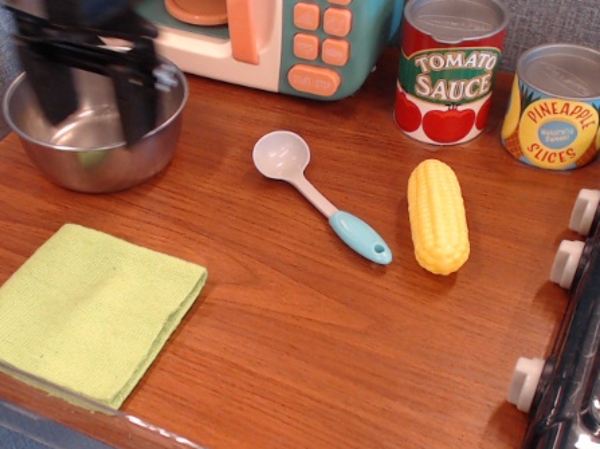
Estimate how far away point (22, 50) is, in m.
0.44
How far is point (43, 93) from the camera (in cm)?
45.2
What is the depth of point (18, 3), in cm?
43.4
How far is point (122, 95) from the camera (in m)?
0.41
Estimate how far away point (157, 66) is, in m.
0.41
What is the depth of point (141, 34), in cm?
39.6
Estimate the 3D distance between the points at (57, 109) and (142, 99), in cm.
7.4
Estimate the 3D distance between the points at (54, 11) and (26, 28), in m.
0.04
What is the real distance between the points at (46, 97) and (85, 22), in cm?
6.6
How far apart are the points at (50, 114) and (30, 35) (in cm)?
4.5
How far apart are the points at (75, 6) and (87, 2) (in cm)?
0.6
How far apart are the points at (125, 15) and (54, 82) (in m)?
0.07
